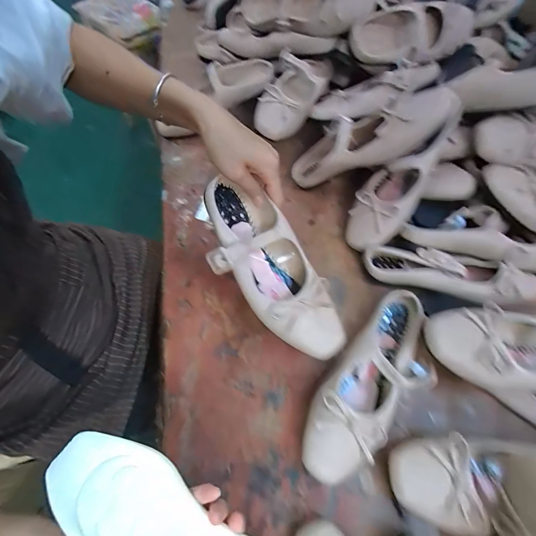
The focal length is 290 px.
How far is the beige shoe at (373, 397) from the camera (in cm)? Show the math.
Opposite edges: (425, 316), (310, 475)
Physical span across the view ~ 23.2 cm
Span in the image = sqrt((425 - 310)**2 + (475 - 316)**2) = 196 px
Distance from the camera = focal length * physical span / span in the image = 290 * 23.2 / 196 = 34.3 cm
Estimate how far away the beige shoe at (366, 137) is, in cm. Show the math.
Opposite edges: (292, 166), (462, 106)
Physical span across the view ~ 27.0 cm
Span in the image = sqrt((462 - 292)**2 + (166 - 106)**2) = 180 px
Distance from the camera = focal length * physical span / span in the image = 290 * 27.0 / 180 = 43.5 cm
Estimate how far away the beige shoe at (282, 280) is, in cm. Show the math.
Opposite edges: (203, 195), (344, 345)
Physical span across the view ~ 23.3 cm
Span in the image = sqrt((344 - 203)**2 + (345 - 195)**2) = 206 px
Distance from the camera = focal length * physical span / span in the image = 290 * 23.3 / 206 = 32.8 cm
